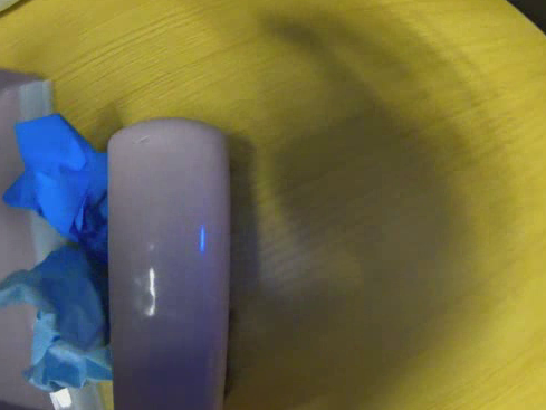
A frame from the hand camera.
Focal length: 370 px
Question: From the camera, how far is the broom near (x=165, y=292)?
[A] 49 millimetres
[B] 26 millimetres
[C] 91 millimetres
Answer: C

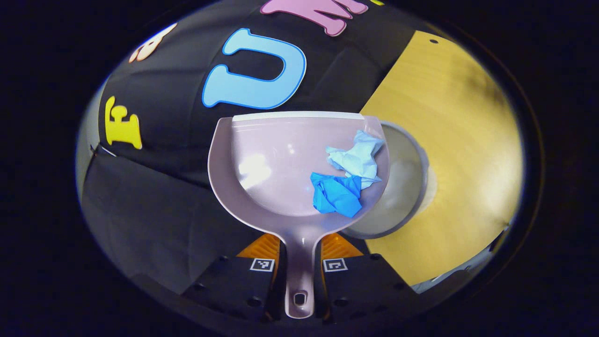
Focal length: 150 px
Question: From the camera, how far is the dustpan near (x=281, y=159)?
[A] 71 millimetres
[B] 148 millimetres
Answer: B

